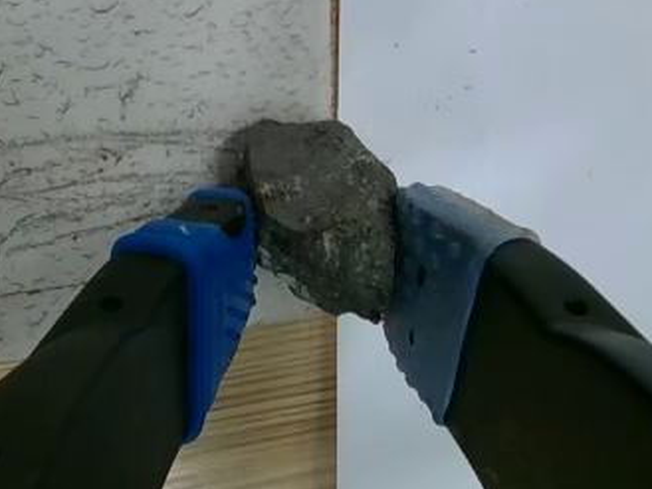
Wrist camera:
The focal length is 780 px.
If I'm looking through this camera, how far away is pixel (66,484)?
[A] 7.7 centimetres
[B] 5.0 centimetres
A

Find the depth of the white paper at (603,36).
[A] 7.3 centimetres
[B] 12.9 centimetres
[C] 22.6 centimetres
B

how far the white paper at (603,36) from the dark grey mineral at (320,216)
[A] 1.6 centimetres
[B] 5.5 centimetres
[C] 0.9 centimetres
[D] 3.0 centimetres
B

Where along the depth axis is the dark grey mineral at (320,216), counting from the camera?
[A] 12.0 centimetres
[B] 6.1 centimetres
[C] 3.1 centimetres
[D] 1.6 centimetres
A

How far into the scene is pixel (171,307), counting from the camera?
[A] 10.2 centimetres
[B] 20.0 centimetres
A

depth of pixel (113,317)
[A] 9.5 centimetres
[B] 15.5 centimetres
A

